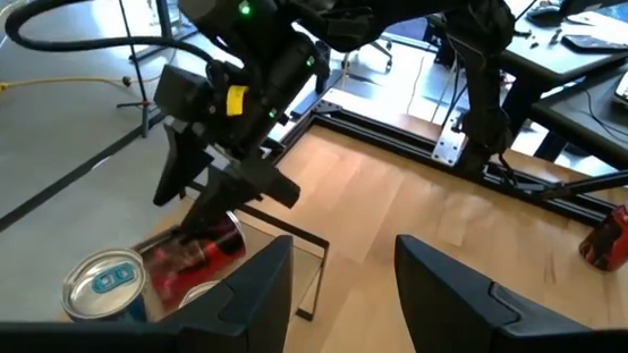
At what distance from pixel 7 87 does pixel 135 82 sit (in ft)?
2.489

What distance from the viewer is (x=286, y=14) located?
0.296 m

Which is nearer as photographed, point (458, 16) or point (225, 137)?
point (225, 137)

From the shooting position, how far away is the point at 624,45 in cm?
105.7

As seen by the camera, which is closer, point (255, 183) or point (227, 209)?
point (255, 183)

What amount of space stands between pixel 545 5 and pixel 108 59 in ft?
8.923

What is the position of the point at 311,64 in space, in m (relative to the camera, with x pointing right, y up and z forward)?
(-0.003, 0.098, 0.322)

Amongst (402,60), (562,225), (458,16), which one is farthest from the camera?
(402,60)

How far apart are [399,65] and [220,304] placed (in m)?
3.364

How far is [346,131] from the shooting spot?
2.830 ft

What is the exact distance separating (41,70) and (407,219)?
2.821 metres

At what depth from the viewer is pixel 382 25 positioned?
347mm

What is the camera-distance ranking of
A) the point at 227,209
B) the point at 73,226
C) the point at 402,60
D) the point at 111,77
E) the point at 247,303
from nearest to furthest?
1. the point at 247,303
2. the point at 227,209
3. the point at 73,226
4. the point at 111,77
5. the point at 402,60

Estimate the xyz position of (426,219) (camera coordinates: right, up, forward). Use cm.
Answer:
(21.2, -8.1, 69.2)

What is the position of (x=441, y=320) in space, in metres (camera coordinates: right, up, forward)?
(0.026, -0.030, 0.075)

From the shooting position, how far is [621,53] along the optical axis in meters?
1.039

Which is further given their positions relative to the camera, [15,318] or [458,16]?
[15,318]

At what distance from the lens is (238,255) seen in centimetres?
36.2

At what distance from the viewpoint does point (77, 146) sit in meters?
1.965

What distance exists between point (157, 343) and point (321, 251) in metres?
0.401

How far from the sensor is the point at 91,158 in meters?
1.909

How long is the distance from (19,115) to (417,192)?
2.395m

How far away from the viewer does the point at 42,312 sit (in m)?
1.282
